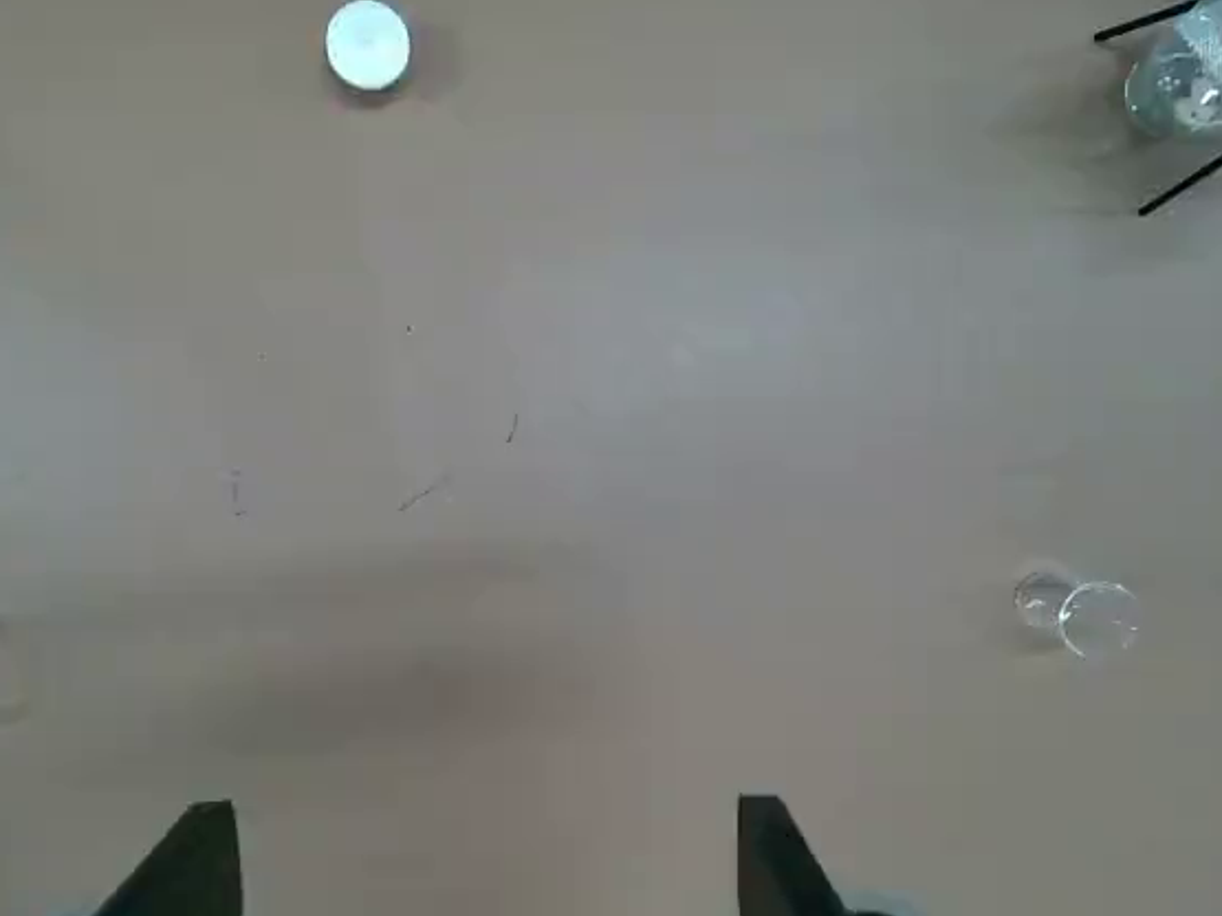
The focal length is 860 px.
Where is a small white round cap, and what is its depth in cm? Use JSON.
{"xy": [366, 38], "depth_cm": 53.0}
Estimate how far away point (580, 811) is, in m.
0.612
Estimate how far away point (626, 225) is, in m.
0.572
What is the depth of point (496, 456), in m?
0.588
